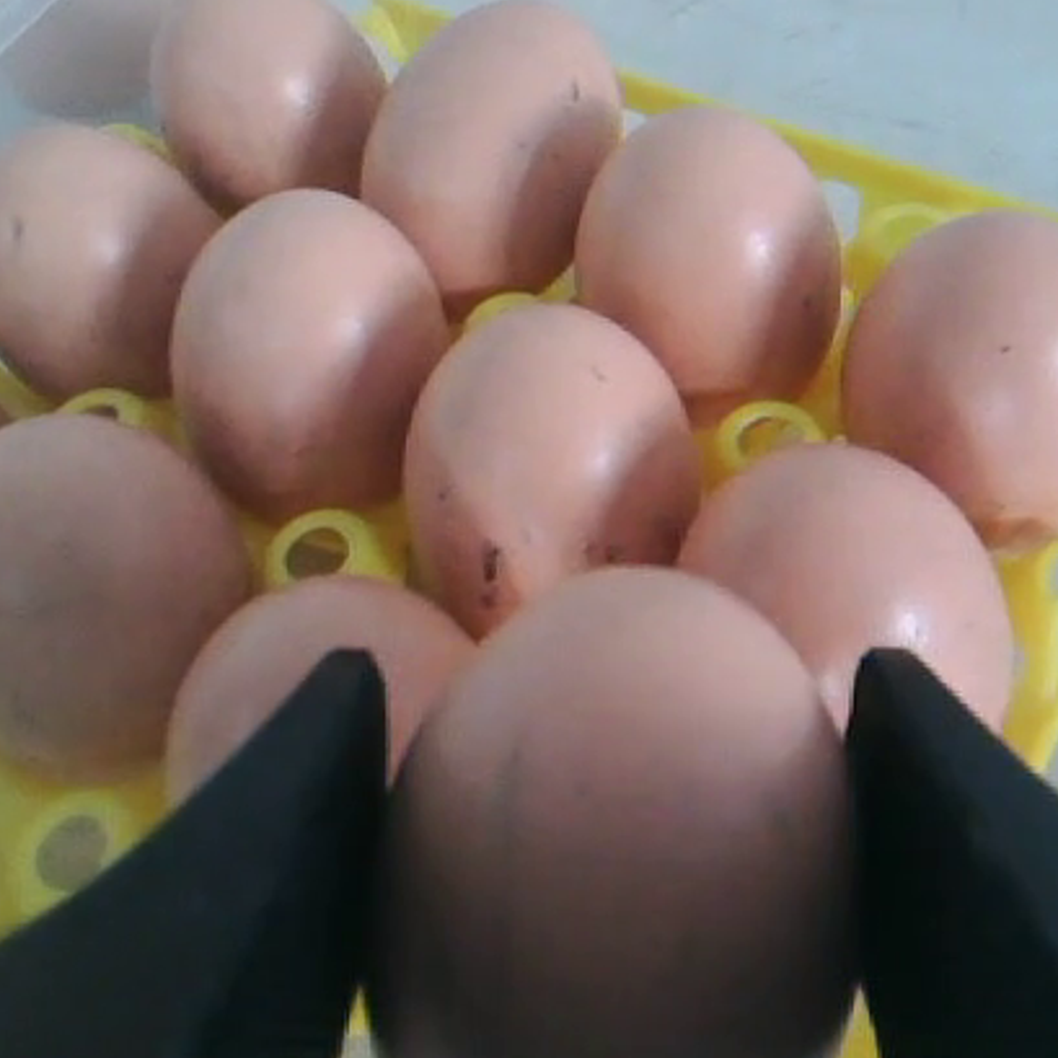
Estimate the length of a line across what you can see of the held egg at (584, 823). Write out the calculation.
True span ≈ 3.6 cm
Opposite edges: (391, 823), (847, 823)
Apparent span = 847 − 391 = 456 px
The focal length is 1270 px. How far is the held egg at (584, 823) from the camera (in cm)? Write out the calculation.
Depth = focal length × true span ÷ apparent span = 1270 × 3.6 ÷ 456 = 10.0 cm
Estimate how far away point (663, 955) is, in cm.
8.9
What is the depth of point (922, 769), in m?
0.096
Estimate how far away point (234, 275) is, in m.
0.188
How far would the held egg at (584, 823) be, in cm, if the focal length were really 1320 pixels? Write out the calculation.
Depth = focal length × true span ÷ apparent span = 1320 × 3.6 ÷ 456 = 10.4 cm
